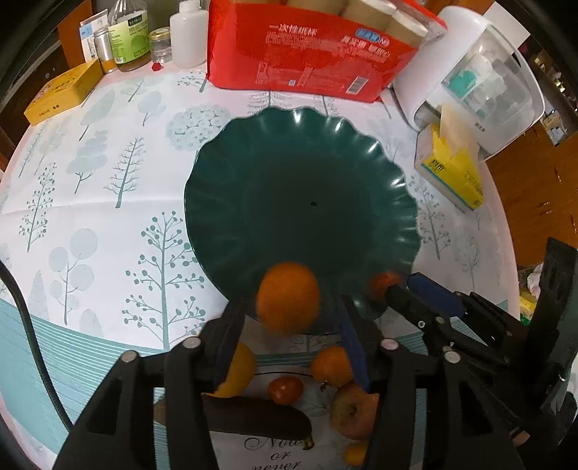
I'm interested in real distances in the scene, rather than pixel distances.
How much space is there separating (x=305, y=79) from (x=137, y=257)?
1.000 ft

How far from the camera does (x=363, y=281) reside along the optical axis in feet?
0.671

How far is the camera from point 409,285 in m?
0.168

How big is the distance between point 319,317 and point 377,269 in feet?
0.263

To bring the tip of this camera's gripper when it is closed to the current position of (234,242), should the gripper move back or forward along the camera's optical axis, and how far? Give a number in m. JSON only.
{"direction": "forward", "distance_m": 0.057}

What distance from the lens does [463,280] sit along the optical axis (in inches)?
10.14

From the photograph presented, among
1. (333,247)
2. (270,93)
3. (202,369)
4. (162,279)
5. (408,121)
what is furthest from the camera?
(408,121)

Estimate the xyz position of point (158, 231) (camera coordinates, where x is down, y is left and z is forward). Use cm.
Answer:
(-1.3, 12.1, 18.4)

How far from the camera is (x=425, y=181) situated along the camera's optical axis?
0.289 metres

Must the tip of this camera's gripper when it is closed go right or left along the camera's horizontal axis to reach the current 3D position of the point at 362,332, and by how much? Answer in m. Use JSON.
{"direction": "right", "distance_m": 0.030}

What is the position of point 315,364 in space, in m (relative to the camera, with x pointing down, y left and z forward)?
(0.098, -0.023, 0.163)

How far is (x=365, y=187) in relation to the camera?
0.800ft

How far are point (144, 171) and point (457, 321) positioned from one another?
0.442 m

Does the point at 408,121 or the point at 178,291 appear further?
the point at 408,121

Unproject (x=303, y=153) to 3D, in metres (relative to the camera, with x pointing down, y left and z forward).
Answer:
(-0.103, -0.018, 0.235)

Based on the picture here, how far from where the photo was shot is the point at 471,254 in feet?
0.910

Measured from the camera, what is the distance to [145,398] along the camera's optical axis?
0.048 metres

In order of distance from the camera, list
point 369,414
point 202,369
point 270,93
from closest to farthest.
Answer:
1. point 202,369
2. point 369,414
3. point 270,93

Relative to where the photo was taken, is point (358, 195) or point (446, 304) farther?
point (358, 195)

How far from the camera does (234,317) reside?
91mm

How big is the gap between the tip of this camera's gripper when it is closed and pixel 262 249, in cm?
7.7

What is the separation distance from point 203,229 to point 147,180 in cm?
9.8

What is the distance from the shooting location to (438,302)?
14.7cm

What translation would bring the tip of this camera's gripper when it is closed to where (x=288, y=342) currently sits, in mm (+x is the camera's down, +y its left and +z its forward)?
(51, -1, 54)

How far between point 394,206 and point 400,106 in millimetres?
281

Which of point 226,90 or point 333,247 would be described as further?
point 226,90

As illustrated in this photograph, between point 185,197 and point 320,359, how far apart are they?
174mm
